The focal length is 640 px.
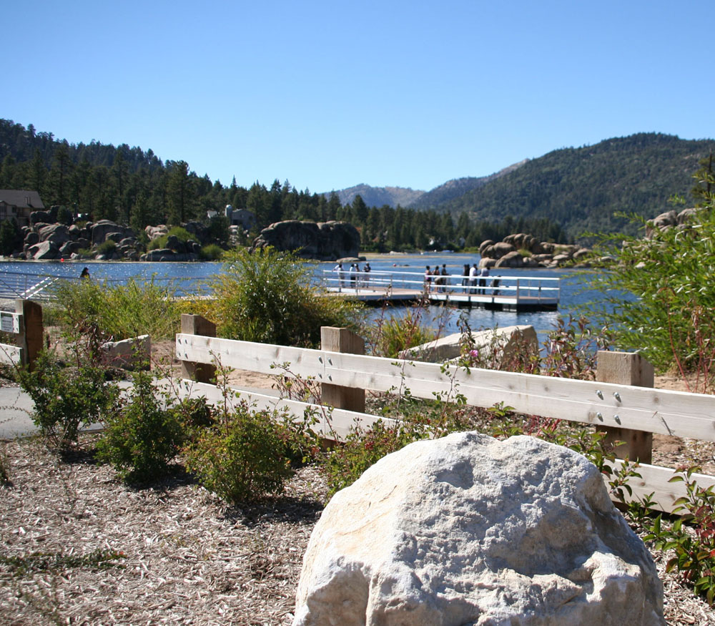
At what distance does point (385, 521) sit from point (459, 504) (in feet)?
0.79

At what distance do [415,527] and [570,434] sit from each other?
2378 mm

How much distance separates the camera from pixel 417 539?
191 cm

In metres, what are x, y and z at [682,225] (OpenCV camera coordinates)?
(3.53, -0.96, 7.00)

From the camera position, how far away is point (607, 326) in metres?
5.66

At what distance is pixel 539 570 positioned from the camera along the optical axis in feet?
6.36

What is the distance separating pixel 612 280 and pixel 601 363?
3.64 metres

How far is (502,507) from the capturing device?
204cm

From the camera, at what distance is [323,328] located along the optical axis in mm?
4695

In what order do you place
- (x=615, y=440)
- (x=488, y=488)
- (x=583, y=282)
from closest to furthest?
(x=488, y=488)
(x=615, y=440)
(x=583, y=282)

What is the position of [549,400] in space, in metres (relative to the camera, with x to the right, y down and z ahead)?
(1.09, 0.50, 3.67)

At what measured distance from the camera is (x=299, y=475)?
14.6 ft

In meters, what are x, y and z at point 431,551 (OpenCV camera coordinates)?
(0.22, 0.70, 1.89)

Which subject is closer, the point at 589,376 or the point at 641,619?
the point at 641,619

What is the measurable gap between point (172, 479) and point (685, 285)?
4.46m

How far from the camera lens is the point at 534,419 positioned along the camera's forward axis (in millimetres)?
4445

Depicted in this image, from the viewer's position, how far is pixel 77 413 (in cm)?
487

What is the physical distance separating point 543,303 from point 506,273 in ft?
145

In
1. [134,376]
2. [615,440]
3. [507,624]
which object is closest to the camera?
[507,624]

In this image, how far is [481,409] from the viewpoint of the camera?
16.2 feet

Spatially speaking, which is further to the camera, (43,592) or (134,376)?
(134,376)

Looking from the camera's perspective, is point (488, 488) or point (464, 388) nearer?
point (488, 488)

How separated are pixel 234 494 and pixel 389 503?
194 centimetres
